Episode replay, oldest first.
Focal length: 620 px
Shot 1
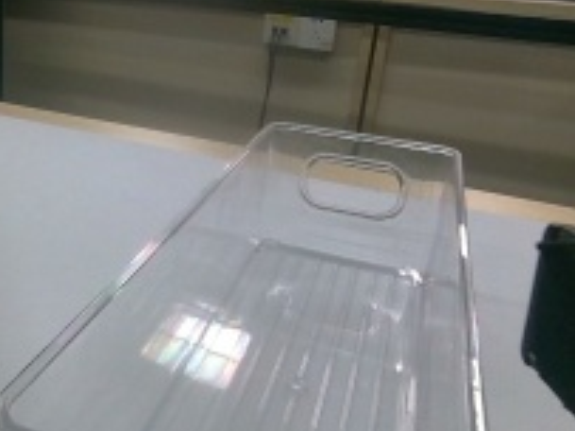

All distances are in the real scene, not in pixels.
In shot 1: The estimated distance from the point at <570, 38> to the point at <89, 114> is 1.18 m.
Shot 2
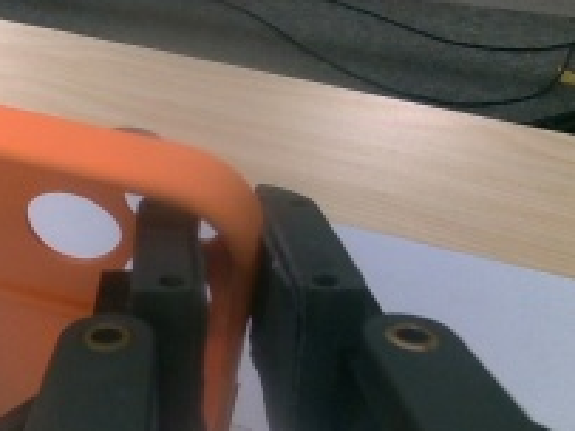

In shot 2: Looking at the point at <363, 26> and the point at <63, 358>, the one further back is the point at <363, 26>.
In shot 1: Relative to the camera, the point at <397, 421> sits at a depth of 0.25 m.
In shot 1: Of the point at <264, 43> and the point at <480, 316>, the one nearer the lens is the point at <480, 316>.
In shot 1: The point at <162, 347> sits 0.23 m from the camera.
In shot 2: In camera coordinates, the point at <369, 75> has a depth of 1.35 m.
